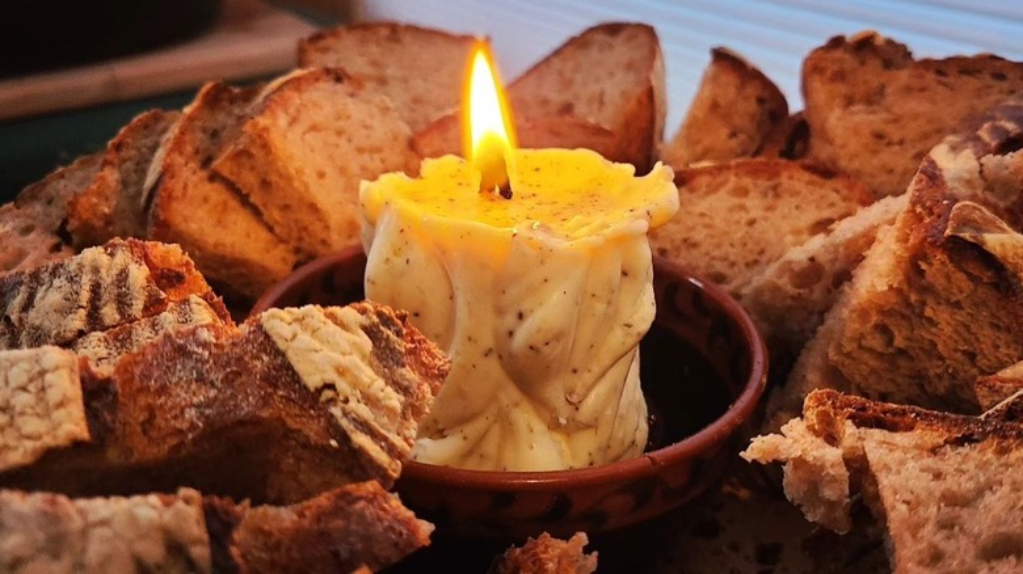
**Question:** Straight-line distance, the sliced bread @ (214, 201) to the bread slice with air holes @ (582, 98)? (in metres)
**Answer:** ~0.129 metres

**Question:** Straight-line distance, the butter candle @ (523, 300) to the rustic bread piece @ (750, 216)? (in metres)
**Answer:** ~0.115 metres

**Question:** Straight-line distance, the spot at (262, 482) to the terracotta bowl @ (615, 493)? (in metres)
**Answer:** ~0.086 metres

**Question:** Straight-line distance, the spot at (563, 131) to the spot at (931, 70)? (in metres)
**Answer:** ~0.111 metres

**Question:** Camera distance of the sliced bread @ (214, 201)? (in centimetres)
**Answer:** 42.3 centimetres or so.

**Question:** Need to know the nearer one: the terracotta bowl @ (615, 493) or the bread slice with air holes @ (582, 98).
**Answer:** The terracotta bowl is nearer.

